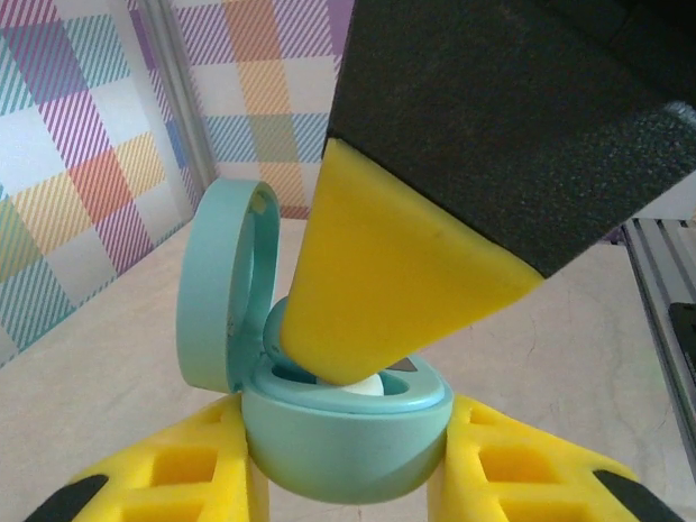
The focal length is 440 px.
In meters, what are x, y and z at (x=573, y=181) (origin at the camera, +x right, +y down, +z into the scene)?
(0.028, -0.010, 0.055)

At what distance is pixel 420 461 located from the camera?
0.221 ft

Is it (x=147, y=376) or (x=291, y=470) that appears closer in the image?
(x=291, y=470)

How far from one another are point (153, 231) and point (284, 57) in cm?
37.1

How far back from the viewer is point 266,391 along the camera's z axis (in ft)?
0.231

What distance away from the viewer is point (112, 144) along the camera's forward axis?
0.674 metres

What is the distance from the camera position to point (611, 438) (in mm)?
367

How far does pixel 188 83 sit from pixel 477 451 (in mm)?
838

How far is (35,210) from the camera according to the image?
567 millimetres

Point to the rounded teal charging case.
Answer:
(346,443)

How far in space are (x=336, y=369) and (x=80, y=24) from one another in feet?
2.425

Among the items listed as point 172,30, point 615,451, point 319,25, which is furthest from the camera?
point 172,30

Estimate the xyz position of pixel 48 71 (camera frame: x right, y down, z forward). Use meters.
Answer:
(-0.393, -0.249, 0.569)

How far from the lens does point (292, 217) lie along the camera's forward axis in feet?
2.847

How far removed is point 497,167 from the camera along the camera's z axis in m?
0.055

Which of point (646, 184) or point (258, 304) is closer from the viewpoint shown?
point (646, 184)

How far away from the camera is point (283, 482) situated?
0.068m

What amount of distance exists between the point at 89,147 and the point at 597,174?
0.728 metres

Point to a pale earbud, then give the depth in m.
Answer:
[373,384], 0.075 m
